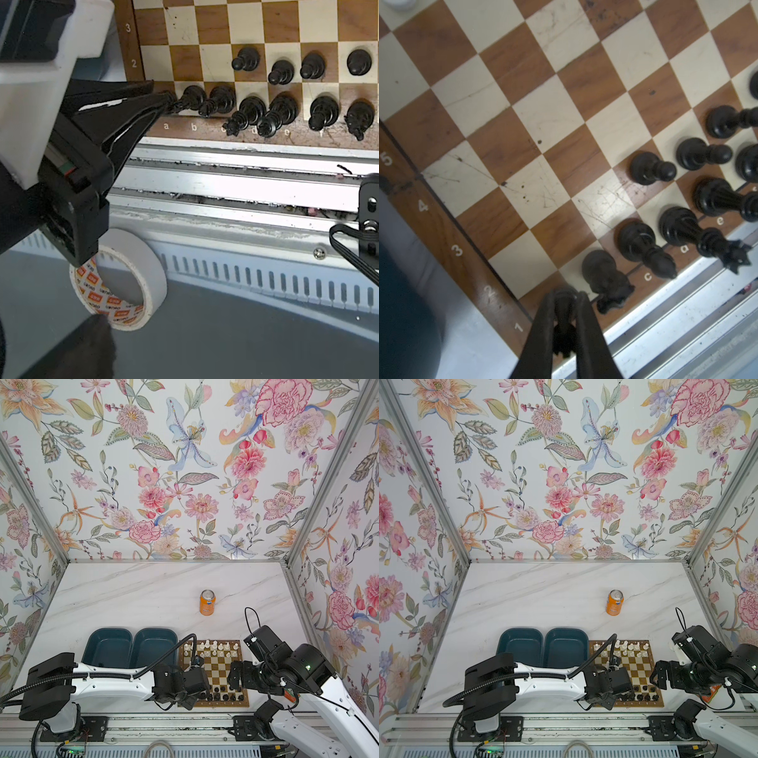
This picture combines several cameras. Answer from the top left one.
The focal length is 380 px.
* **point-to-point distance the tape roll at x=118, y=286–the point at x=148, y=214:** 4.0in.
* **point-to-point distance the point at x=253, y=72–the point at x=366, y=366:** 10.1in.
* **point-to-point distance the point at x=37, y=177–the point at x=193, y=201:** 6.8in.
